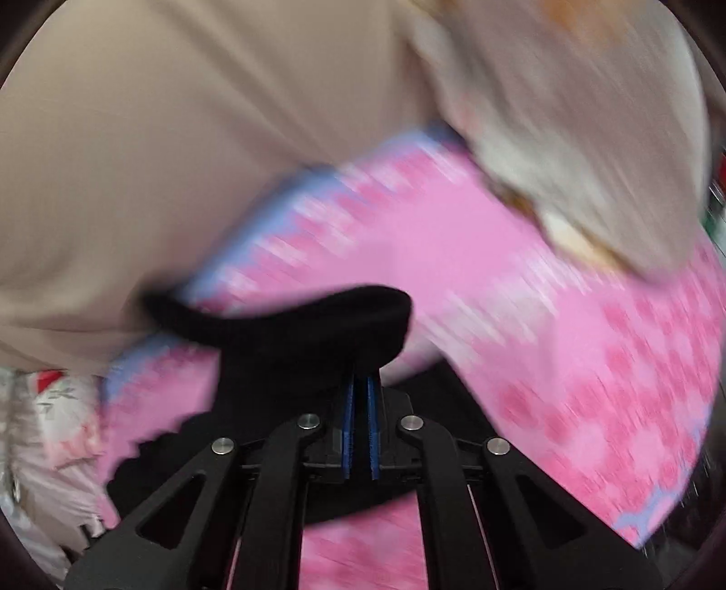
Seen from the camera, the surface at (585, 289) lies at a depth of 0.215 m.
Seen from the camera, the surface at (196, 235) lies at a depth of 0.385 m.
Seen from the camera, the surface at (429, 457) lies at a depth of 0.062 m.
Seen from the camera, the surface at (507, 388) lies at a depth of 0.218 m.
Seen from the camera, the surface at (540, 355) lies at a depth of 0.216 m.
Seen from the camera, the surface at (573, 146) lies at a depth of 0.191 m.
